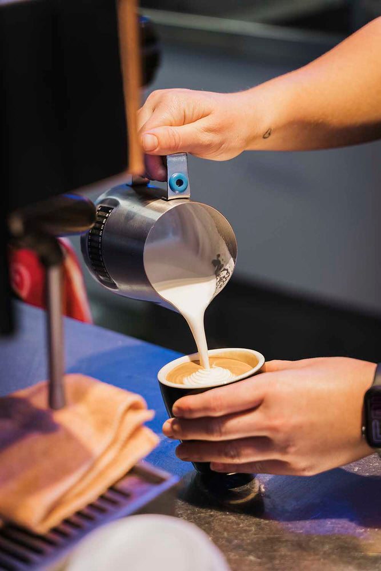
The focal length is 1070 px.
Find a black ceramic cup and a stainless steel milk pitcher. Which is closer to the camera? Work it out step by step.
Black ceramic cup: at (185, 390), depth: about 71.0 cm
Stainless steel milk pitcher: at (157, 237), depth: about 81.9 cm
Comparison: 71.0 < 81.9
Closer to the camera: black ceramic cup
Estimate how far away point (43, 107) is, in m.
0.54
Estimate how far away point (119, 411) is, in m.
0.62
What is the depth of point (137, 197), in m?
0.78
